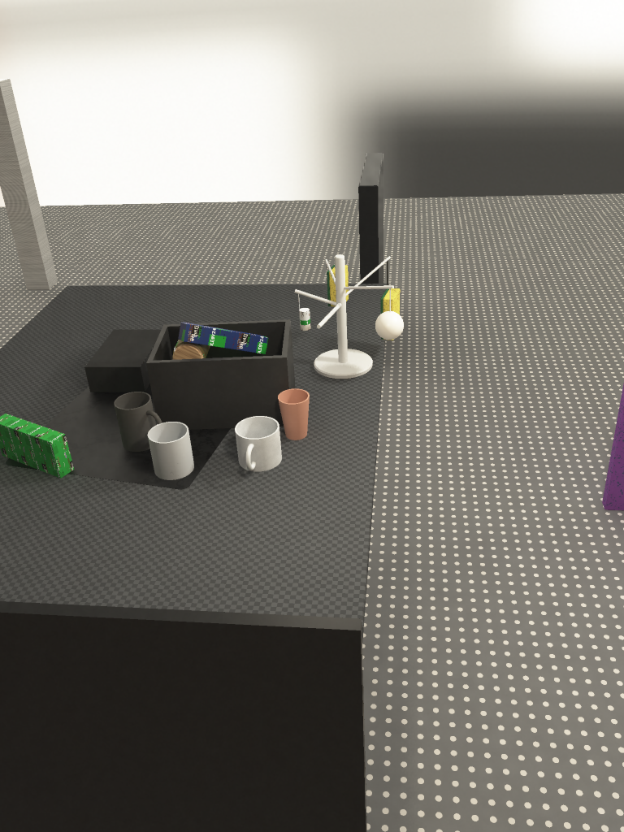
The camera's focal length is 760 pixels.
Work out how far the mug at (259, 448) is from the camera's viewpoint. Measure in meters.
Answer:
Depth: 1.51 m.
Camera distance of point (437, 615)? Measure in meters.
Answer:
About 2.13 m from the camera.
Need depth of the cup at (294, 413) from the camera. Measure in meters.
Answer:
Maybe 1.59 m.
